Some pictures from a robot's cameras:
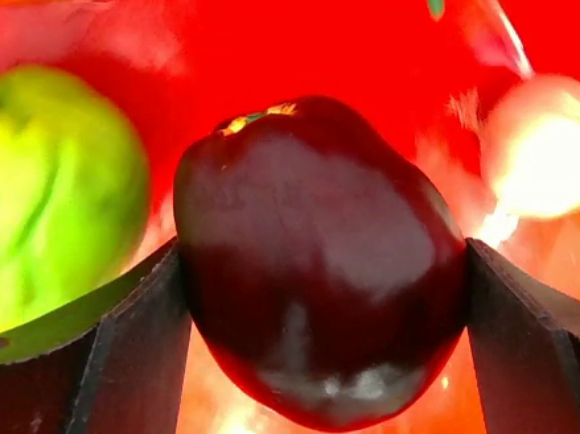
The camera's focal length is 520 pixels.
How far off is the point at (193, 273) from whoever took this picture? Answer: 12.6 cm.
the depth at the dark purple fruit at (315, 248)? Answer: 11.0 cm.
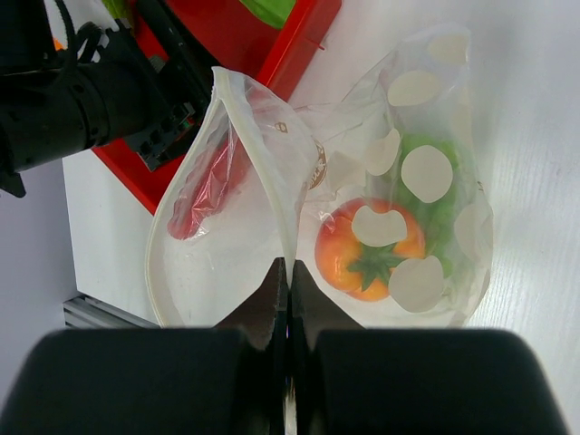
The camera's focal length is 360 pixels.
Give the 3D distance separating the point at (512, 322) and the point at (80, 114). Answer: 37.6 cm.
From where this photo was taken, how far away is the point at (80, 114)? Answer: 23.1 cm.
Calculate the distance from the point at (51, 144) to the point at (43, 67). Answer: 4.5 cm.
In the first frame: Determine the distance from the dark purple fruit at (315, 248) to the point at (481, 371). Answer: 5.6 cm.
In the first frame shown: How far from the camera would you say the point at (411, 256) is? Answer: 11.4 cm.
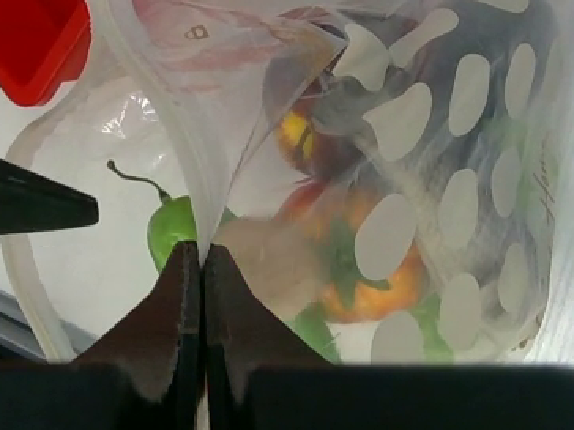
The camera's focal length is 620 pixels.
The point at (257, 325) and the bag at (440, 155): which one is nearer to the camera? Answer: The point at (257, 325).
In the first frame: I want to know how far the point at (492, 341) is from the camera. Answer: 11.7 cm.
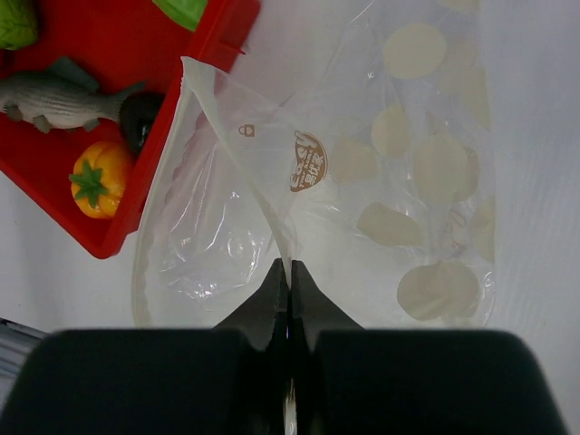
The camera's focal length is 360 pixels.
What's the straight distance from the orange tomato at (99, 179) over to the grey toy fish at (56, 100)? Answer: 11.9 cm.
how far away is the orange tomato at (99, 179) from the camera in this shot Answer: 33.1 cm.
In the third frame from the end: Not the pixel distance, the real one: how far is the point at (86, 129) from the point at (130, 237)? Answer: 33.3 cm.
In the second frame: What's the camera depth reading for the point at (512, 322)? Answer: 30.8 cm.
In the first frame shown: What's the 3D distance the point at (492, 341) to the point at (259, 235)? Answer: 5.9 cm.
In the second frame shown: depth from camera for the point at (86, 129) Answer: 23.7 cm.
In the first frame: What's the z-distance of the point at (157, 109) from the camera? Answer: 17.5 cm.
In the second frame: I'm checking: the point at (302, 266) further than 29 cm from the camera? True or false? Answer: False.
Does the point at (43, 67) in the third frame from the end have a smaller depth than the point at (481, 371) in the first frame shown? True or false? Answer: False.
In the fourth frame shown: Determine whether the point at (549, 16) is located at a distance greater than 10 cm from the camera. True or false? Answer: True.
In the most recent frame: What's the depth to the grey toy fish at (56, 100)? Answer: 37.2 cm.
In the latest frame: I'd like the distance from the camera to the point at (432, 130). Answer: 30.6 cm.
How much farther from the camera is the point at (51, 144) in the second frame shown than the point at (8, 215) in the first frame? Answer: 10.7 cm.
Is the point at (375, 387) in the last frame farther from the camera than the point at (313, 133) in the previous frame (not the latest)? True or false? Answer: False.
